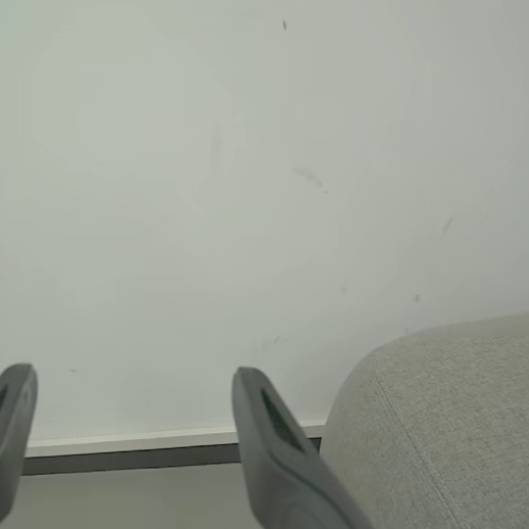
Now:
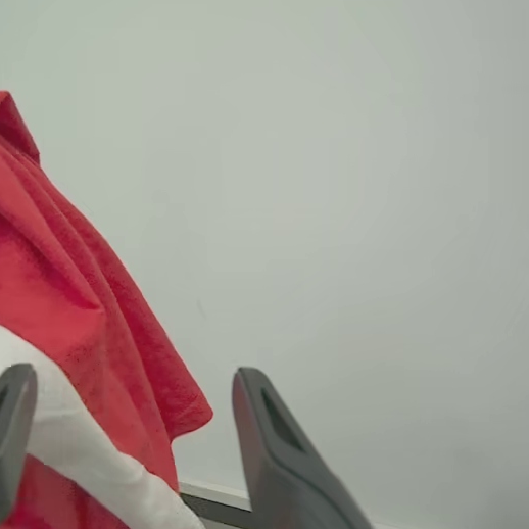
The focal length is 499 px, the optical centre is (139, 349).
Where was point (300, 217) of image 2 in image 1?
[54, 172]
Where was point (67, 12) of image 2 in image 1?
out of view
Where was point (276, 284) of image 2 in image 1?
[49, 240]
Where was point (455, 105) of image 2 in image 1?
[158, 49]
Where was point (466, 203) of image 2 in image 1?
[188, 138]
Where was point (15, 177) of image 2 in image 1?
moved
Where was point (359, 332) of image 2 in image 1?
[133, 271]
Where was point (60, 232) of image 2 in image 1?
moved
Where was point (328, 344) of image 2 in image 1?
[110, 288]
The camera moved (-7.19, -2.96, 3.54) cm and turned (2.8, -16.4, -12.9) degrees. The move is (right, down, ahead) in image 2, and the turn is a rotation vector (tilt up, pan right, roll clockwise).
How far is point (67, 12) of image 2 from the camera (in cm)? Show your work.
In image 1: out of view, so can't triangulate
Estimated depth ≈ 62.4 cm
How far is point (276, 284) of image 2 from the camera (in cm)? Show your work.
In image 1: (49, 240)
Lens distortion: small
With the camera's turn undone = (49, 240) rotated by (-2.8, 16.4, 12.9) degrees = (216, 265)
Shift in x = 216 − 276 = -60 px
Pixels from centre = 216 − 139 = 77 px
Depth = (focal length × move right − pixels from centre × move ahead) ÷ shift = (499 × (-7.19) − 77 × 3.54) ÷ (-60) = (-3587.81 − 272.58) ÷ (-60) = -3860.39 ÷ (-60) = 64.3 cm
